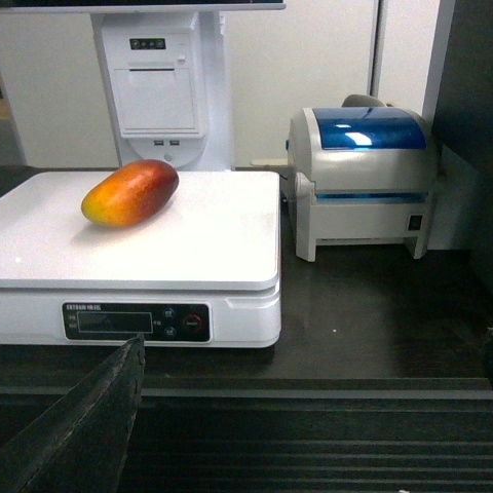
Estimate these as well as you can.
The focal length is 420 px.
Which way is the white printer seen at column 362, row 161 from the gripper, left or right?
Right.

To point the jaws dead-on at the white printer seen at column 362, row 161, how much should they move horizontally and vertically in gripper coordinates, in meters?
0.09 meters to the right; 0.08 meters down.

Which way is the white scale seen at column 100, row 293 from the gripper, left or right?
Left.

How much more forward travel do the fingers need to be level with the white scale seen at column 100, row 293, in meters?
0.22 meters.

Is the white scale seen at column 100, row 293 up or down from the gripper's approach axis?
Down.

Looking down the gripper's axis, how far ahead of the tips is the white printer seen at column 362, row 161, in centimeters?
40 centimeters.

